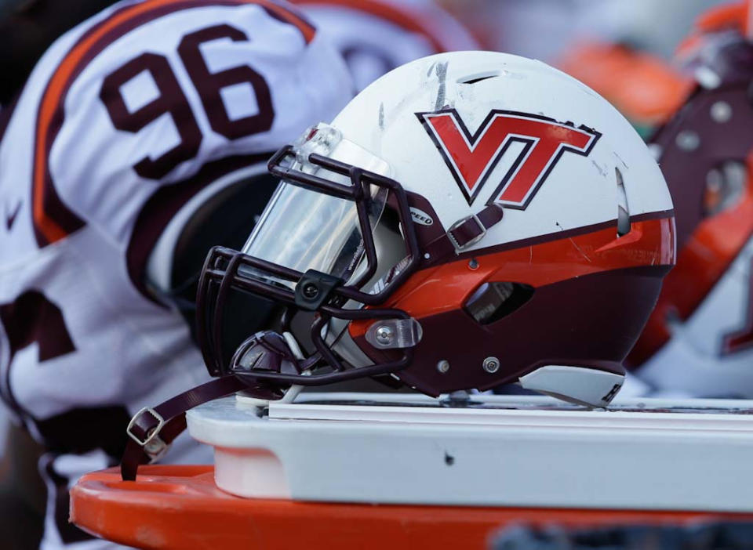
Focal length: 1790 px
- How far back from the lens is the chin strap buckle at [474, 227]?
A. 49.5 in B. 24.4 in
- A.
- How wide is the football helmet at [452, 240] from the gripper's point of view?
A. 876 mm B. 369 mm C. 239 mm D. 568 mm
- C.
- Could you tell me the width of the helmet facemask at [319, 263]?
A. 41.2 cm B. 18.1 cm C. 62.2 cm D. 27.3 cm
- B.
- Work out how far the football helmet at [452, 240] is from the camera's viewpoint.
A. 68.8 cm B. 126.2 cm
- B.
